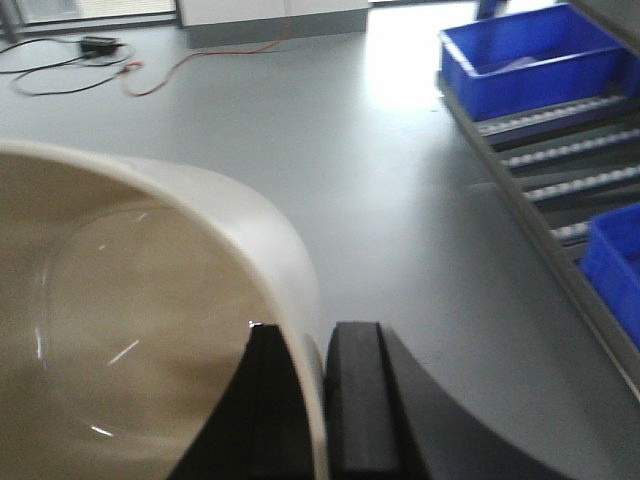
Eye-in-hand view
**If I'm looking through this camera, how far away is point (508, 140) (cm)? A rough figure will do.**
Roughly 163 centimeters from the viewpoint.

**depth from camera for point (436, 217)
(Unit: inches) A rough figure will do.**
Looks like 61 inches.

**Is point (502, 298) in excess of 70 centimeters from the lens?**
yes

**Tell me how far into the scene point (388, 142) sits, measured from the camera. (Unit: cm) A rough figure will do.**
Around 186 centimeters.

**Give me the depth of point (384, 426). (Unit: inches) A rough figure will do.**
About 3 inches from the camera.

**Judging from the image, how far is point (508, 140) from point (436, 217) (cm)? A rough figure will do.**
About 36 centimeters.

